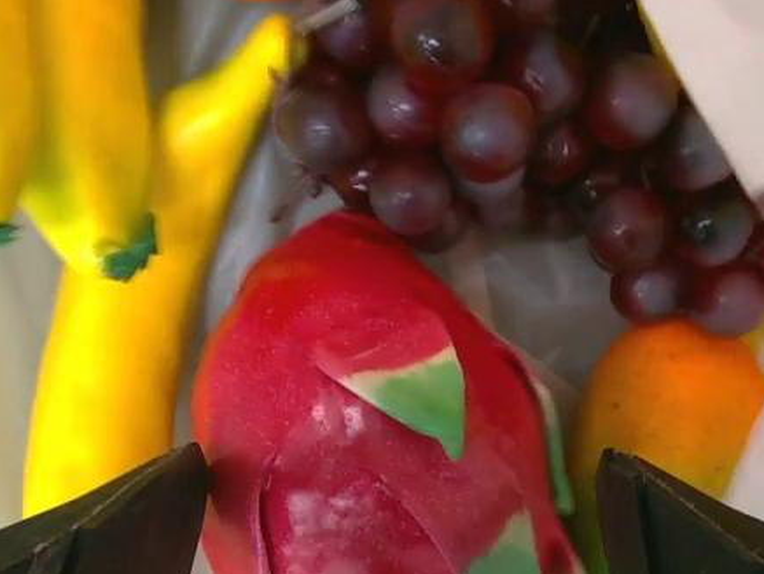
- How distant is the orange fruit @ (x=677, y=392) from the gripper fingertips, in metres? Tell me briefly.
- 0.088 m.
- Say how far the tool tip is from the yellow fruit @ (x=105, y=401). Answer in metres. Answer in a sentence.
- Distance is 0.088 m.
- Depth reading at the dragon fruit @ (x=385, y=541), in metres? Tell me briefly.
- Estimated at 0.146 m.
